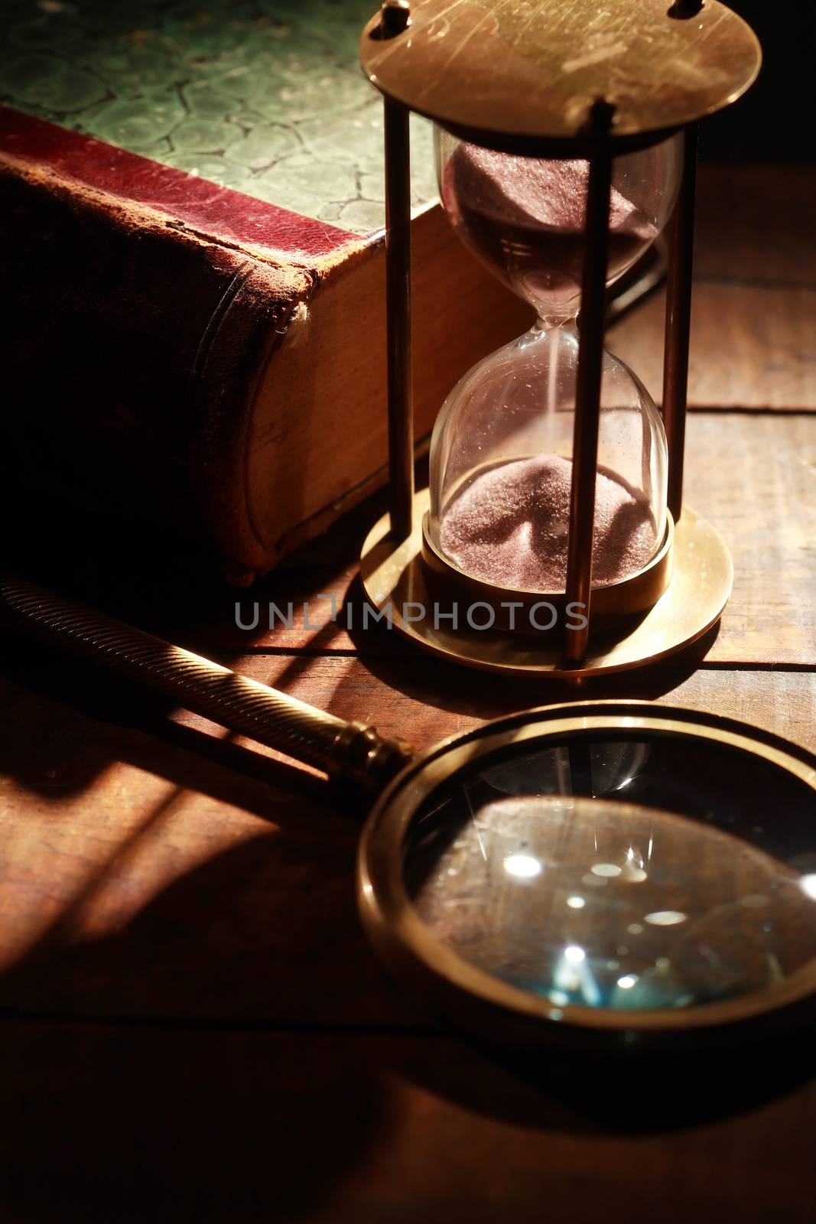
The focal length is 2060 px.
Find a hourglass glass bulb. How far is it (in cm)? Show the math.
Pixel: (551, 214)
Edge pixels: (446, 209), (663, 222)
Size in pixels = √((663 - 446)² + (222 - 209)²) = 217 px
Physical size ≈ 4.1 cm
Distance from the camera = focal length · physical size / size in pixels = 2060 · 4.1 / 217 = 38.9 cm
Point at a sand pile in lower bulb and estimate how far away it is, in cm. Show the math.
Pixel: (538, 526)
Edge pixels: (443, 524), (654, 532)
Size in pixels = √((654 - 443)² + (532 - 524)²) = 211 px
Physical size ≈ 4.5 cm
Distance from the camera = focal length · physical size / size in pixels = 2060 · 4.5 / 211 = 43.9 cm
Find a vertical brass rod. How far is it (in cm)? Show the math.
Pixel: (590, 393)
Edge pixels: (575, 661), (601, 140)
Size in pixels = √((601 - 575)² + (661 - 140)²) = 522 px
Physical size ≈ 9.8 cm
Distance from the camera = focal length · physical size / size in pixels = 2060 · 9.8 / 522 = 38.7 cm
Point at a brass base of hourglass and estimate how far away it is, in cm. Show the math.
Pixel: (544, 652)
Edge pixels: (367, 597), (723, 607)
Size in pixels = √((723 - 367)² + (607 - 597)²) = 356 px
Physical size ≈ 7.6 cm
Distance from the camera = focal length · physical size / size in pixels = 2060 · 7.6 / 356 = 44.0 cm
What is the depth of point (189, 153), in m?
0.479
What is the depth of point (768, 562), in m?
0.459
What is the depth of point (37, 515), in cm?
47.7
